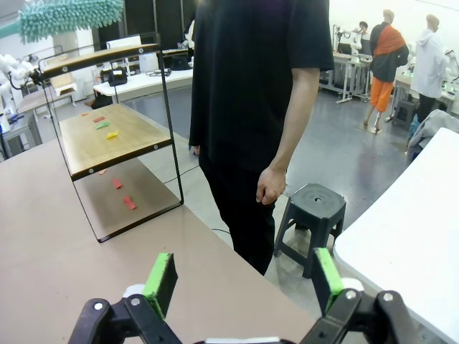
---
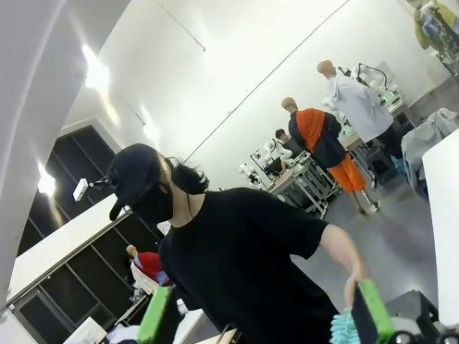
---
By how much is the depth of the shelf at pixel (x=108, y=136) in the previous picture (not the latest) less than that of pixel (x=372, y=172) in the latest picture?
380.2cm
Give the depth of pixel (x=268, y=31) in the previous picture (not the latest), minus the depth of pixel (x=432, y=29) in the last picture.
-208.7cm
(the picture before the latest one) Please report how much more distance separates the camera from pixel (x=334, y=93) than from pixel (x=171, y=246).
419.3cm
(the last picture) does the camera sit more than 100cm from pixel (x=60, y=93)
yep
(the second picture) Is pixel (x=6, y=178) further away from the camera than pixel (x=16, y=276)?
nope
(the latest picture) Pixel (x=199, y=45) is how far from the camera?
558.2cm
